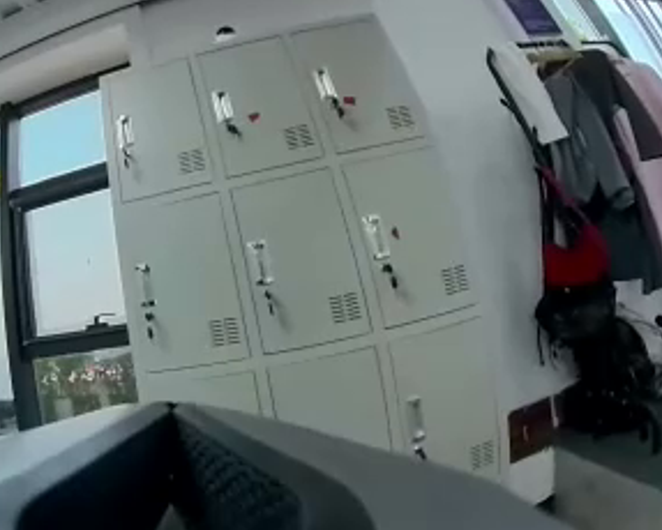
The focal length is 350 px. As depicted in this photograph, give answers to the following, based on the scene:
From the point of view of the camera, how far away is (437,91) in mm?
1528

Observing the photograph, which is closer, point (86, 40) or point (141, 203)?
point (141, 203)

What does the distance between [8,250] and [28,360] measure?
1.988 ft

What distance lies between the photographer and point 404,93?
97.5 centimetres

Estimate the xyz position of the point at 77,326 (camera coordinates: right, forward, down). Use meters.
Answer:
(-1.189, 1.377, 0.335)

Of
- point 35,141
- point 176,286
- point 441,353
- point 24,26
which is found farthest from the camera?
point 35,141

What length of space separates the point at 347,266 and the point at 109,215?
127.5 cm

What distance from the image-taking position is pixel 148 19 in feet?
4.440

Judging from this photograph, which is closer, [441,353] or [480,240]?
[441,353]

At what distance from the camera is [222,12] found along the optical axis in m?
1.425

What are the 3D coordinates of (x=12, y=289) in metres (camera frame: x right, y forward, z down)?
(-1.525, 1.233, 0.163)

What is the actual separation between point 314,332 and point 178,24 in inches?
62.66

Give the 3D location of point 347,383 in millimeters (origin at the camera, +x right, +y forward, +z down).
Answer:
(46, 834, 272)

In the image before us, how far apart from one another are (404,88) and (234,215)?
606 mm

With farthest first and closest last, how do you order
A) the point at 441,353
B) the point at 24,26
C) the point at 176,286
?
1. the point at 24,26
2. the point at 441,353
3. the point at 176,286

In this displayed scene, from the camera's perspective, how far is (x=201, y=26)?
1.397m

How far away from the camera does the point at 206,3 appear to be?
142.1 centimetres

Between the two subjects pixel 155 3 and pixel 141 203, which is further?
pixel 155 3

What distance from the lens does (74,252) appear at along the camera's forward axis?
140.7 cm

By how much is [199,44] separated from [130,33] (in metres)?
0.377

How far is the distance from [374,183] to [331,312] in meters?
0.338

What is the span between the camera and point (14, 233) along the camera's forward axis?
4.246ft

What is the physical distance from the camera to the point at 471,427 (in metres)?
0.885
